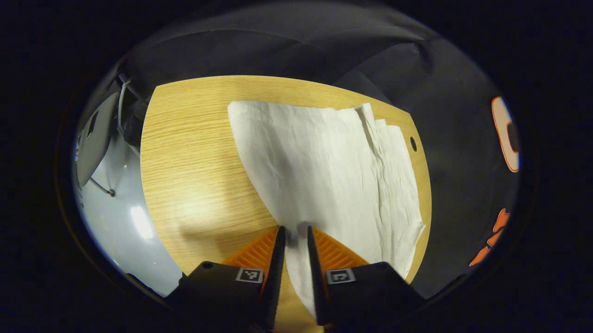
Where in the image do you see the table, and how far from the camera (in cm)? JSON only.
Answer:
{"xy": [194, 175], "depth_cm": 12.7}

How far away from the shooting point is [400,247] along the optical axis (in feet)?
0.825

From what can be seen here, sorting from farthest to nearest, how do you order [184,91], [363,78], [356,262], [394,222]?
[363,78], [394,222], [184,91], [356,262]

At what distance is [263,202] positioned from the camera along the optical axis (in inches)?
5.98

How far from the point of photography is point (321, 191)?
17.8cm

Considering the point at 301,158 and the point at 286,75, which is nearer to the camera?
the point at 301,158

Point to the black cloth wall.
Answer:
(287, 46)

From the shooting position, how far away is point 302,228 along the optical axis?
158 mm

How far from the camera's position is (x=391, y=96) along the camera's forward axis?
1.517ft

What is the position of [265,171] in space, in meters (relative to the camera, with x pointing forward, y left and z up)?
(0.153, 0.033, -0.003)

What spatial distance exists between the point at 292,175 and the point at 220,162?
81 mm

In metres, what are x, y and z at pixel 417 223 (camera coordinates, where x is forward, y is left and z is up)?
(0.314, -0.371, -0.189)

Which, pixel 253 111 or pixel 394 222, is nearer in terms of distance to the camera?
pixel 253 111

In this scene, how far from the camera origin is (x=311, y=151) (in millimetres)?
181

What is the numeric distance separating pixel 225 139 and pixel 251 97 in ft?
0.238

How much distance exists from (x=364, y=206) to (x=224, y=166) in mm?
206

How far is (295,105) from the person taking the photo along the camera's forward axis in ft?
0.615

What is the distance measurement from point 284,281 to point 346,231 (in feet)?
0.385

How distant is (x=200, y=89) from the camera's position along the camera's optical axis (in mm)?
136
